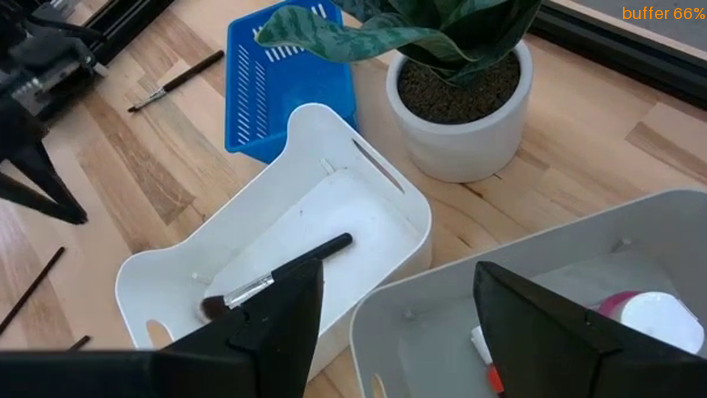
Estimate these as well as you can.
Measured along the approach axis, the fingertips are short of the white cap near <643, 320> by 0.028 metres.
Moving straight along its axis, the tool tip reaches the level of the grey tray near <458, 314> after 0.123 metres.
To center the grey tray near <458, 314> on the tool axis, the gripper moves 0.054 metres right and 0.103 metres down.
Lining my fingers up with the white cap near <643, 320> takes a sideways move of 0.100 metres right.
